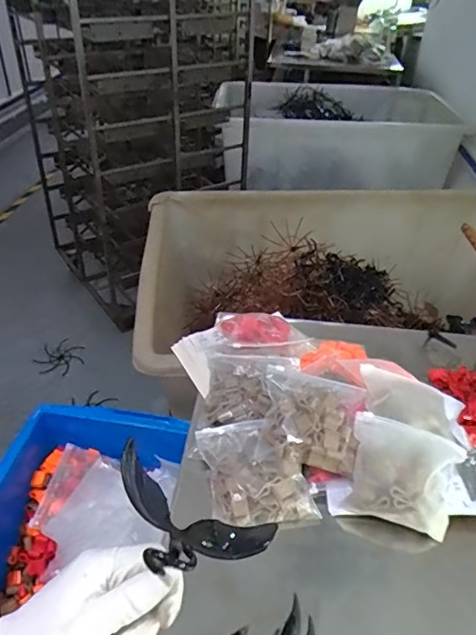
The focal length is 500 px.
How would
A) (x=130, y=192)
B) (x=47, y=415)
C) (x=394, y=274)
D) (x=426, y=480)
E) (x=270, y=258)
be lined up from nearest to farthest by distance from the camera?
(x=426, y=480) < (x=47, y=415) < (x=270, y=258) < (x=394, y=274) < (x=130, y=192)

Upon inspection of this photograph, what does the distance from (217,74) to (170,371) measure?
1384 millimetres

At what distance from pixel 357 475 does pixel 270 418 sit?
13.7cm

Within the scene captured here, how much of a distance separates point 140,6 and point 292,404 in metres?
2.12

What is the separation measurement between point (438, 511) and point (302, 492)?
0.17m

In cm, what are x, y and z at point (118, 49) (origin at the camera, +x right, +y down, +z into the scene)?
(-45.4, -101.9, 188.2)

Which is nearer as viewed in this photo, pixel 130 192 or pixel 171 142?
pixel 171 142

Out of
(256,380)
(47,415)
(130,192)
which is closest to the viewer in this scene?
(256,380)

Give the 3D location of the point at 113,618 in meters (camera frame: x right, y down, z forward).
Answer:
(-0.079, 0.190, 0.313)

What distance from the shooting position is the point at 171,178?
2.04m

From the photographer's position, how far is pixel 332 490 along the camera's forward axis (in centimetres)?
66.7

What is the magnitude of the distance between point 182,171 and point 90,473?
1.45 m

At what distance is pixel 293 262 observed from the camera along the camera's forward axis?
59.10 inches

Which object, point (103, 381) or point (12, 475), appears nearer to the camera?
point (12, 475)

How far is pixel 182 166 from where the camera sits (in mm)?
2010

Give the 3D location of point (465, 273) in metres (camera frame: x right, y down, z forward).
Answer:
(0.836, -0.163, 1.818)

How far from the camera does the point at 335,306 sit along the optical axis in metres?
1.43

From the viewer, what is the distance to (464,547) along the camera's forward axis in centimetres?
63.0

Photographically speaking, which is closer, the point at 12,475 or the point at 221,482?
the point at 221,482

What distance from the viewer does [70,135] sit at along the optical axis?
7.271ft

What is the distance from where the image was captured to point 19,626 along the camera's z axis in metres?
0.31

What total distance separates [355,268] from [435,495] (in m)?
1.04

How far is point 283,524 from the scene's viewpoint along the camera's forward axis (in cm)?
63.4
